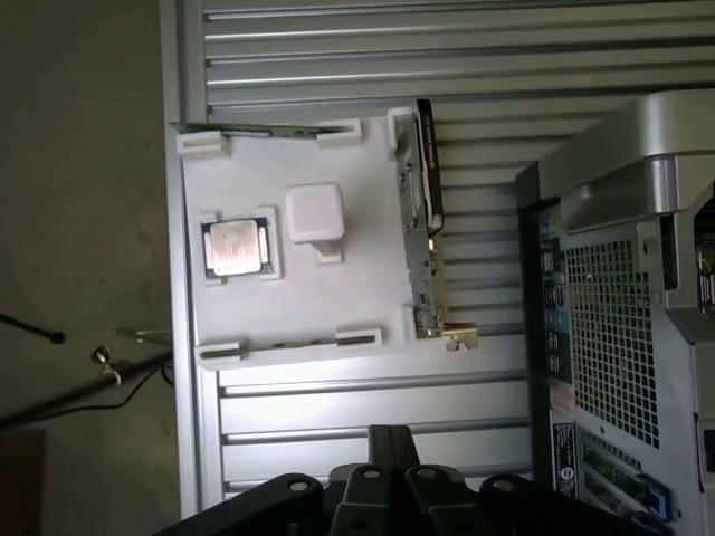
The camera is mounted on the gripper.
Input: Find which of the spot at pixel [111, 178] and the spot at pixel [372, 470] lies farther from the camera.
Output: Of the two, the spot at pixel [111, 178] and the spot at pixel [372, 470], the farther is the spot at pixel [111, 178].
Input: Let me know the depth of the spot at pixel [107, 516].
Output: From the lens, the spot at pixel [107, 516] is about 1.24m away.
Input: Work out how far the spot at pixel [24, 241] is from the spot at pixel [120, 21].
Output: The distance separating the spot at pixel [24, 241] and the spot at pixel [120, 21] is roughly 0.70m.
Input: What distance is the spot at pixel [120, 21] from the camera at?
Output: Judging by eye, the spot at pixel [120, 21] is 1.27m from the camera.
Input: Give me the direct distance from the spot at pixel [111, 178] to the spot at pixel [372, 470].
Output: The spot at pixel [111, 178] and the spot at pixel [372, 470] sit about 1.38m from each other.
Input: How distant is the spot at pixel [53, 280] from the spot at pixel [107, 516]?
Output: From the spot at pixel [107, 516] to the spot at pixel [53, 280] it is 0.69m.
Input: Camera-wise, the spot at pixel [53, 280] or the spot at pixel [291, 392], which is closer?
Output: In the comparison between the spot at pixel [53, 280] and the spot at pixel [291, 392], the closer to the camera is the spot at pixel [291, 392].
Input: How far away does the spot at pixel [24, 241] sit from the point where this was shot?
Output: The spot at pixel [24, 241] appears at a camera distance of 1.25m.
